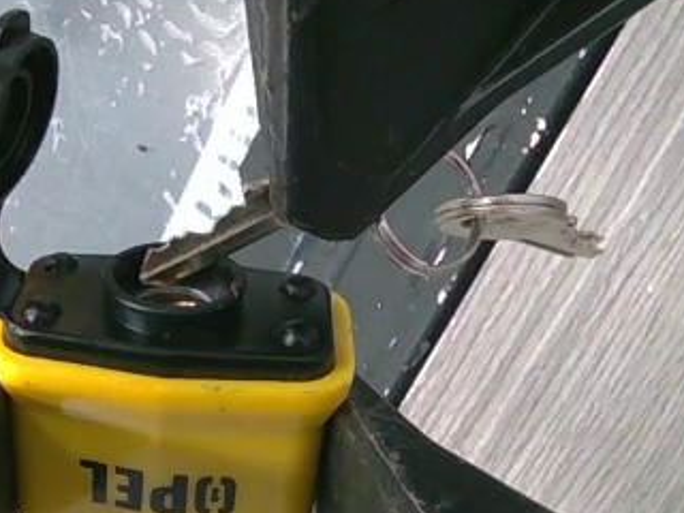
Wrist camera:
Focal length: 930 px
- What's the straight distance from point 616,13 over to point 306,131 (cm)? No need to be exact. Digits only.
= 4
- Which has the lower depth value, point 154,35 or point 340,176?
= point 340,176
- How far into the scene is point 43,377, counting from the camera (cm)? No need to be exact. Digits only.
= 11
